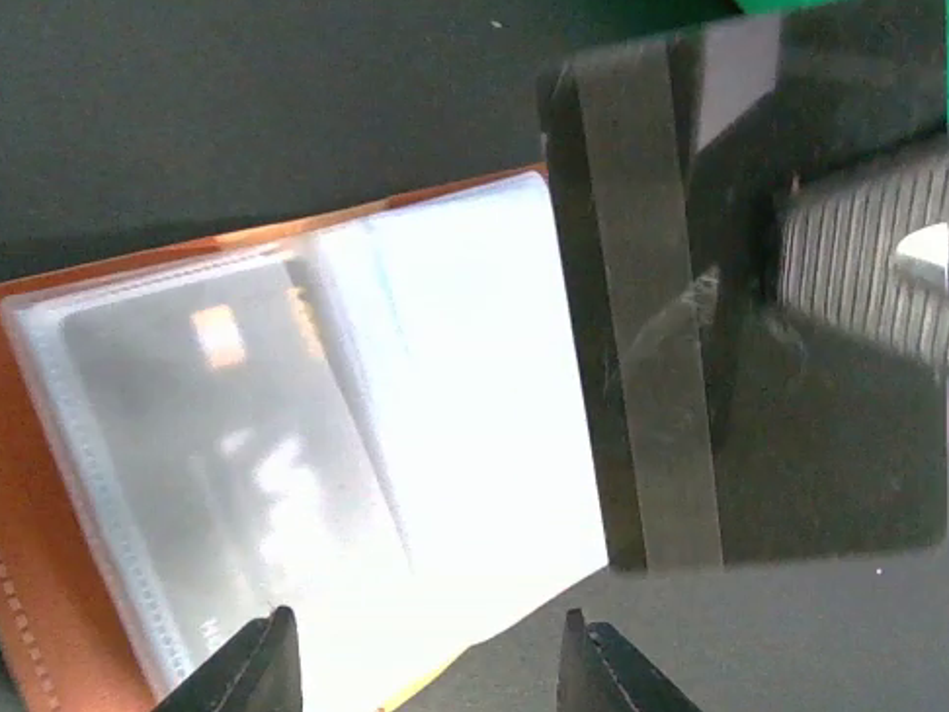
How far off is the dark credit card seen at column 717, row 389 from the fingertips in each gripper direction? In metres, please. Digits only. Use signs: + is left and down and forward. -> -0.044, -0.021, +0.035
